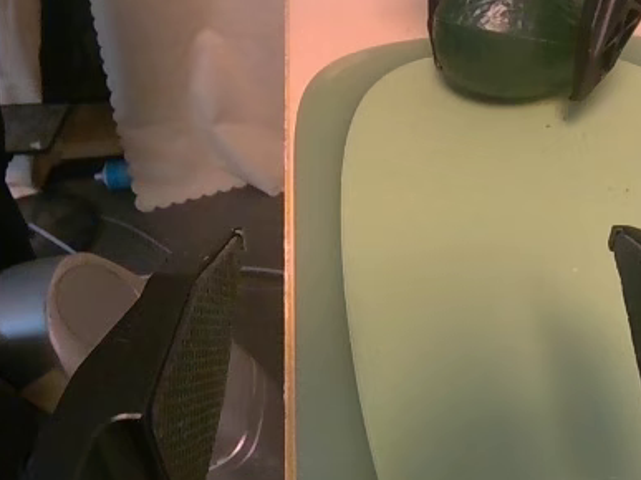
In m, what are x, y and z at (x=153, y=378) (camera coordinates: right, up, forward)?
(-0.022, -0.018, 0.088)

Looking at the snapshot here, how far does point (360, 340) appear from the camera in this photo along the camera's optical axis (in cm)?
20.0

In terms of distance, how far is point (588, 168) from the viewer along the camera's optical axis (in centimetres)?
25.2

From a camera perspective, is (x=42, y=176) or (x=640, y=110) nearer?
(x=640, y=110)

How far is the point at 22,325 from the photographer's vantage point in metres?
0.371

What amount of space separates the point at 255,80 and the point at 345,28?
0.762 m

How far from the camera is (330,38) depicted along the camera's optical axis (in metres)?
0.331

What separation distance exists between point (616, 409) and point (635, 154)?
0.398ft

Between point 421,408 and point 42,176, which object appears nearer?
point 421,408

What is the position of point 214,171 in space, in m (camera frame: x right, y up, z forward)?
(-0.191, 0.126, 1.202)

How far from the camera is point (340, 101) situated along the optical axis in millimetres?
291

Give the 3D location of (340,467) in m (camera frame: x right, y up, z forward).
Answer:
(0.006, -0.060, 0.174)

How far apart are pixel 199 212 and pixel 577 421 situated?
1058 mm

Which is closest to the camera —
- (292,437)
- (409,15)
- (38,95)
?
(292,437)

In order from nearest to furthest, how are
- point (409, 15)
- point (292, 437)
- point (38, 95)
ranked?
point (292, 437) → point (409, 15) → point (38, 95)

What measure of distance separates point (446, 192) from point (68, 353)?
0.236 m

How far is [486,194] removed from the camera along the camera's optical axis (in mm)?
246

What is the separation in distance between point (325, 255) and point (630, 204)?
0.117 meters

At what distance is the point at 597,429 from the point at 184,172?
1.074 meters

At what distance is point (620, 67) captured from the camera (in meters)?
0.297

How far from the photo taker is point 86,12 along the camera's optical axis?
1.048 meters

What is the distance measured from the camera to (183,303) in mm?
102

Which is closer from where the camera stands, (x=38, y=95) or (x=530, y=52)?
(x=530, y=52)
